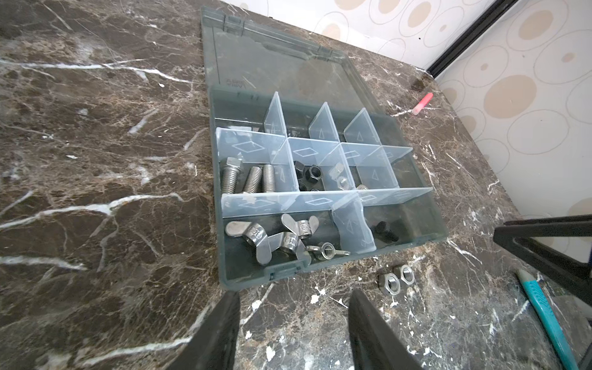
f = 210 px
- Where is the bolt at (231, 163) vertically in the frame compared to the grey organizer box at (294, 107), up or down?
- down
- Taking the bolt at (231, 163) as the starting point, is the silver nut at (389, 284) up or down in the frame?
- down
- Reply with right or left: which side of the grey organizer box at (294, 107) is the silver nut at (389, 284) on in the image?
- right
- Would moving right or moving left take the gripper toward the bolt at (231, 163)?
- left
